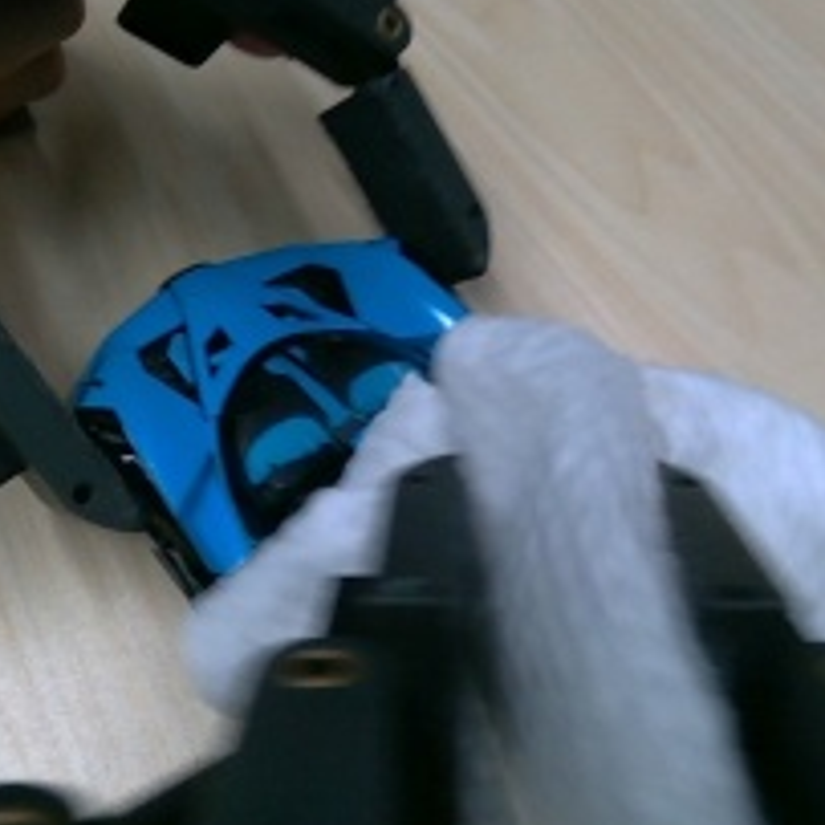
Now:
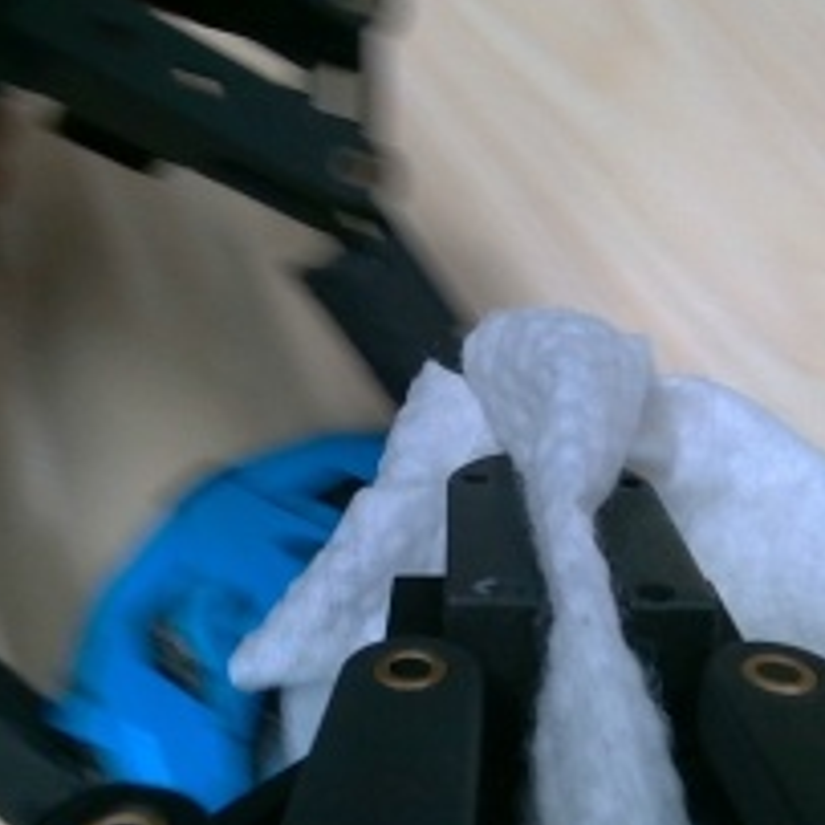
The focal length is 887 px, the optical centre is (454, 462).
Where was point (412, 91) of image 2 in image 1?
hidden
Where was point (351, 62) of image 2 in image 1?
moved
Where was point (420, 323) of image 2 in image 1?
moved
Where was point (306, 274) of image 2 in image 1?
moved
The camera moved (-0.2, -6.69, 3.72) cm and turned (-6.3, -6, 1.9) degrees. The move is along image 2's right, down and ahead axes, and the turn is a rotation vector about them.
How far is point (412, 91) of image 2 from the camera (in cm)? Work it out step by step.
In image 1: hidden, so can't triangulate
Depth by eye ≈ 19.1 cm
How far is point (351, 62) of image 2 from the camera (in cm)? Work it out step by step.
In image 1: it moved, so can't triangulate
Depth by eye ≈ 12.2 cm
